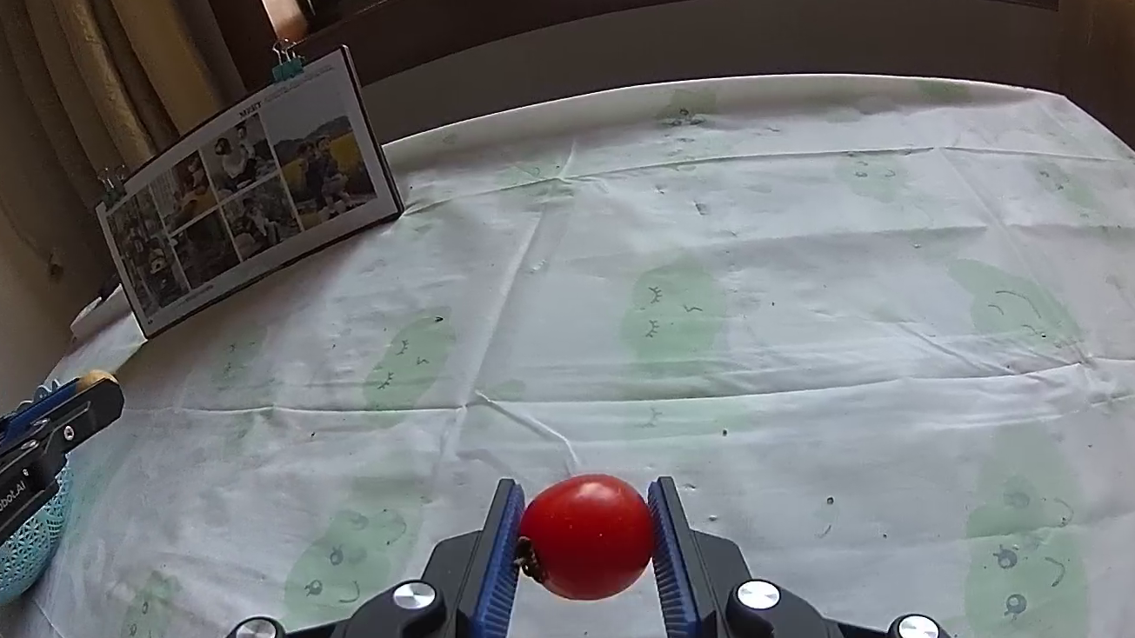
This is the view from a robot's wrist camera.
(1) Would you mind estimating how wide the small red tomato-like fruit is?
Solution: 2.5 centimeters
